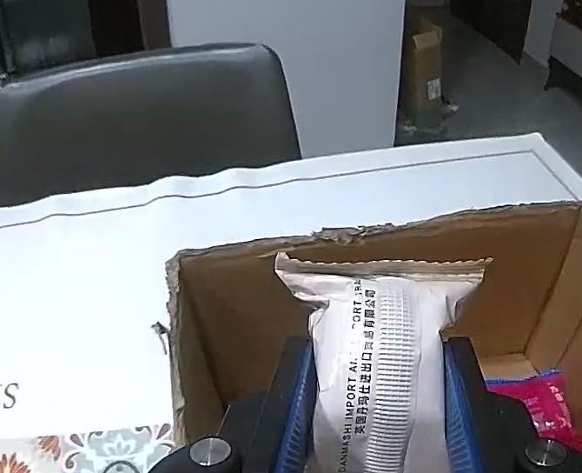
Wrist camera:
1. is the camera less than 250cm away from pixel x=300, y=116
yes
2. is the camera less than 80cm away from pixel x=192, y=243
yes
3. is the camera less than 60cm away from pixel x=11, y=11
no
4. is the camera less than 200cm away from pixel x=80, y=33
yes
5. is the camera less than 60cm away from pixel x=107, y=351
yes
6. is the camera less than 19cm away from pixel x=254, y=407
yes
